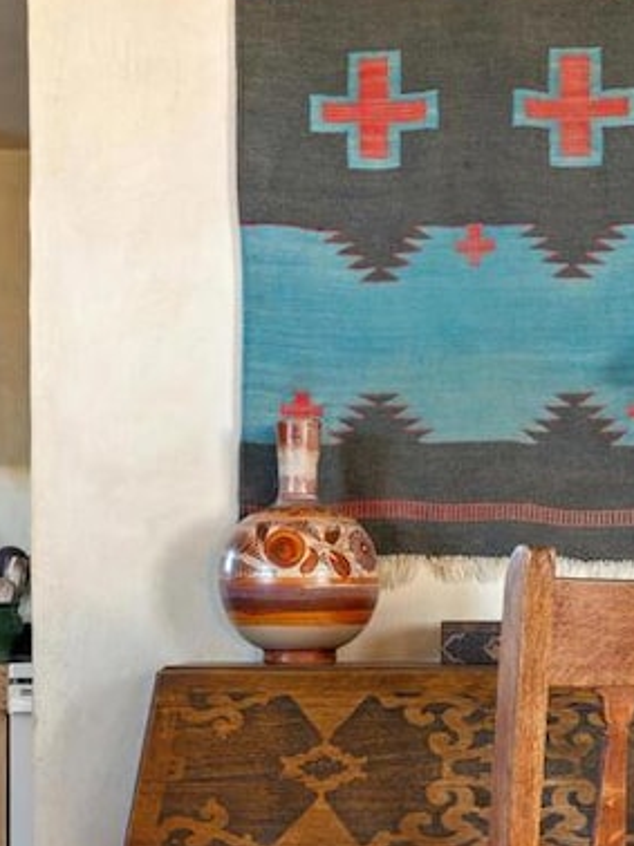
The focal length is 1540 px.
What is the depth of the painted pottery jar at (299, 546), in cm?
204.3
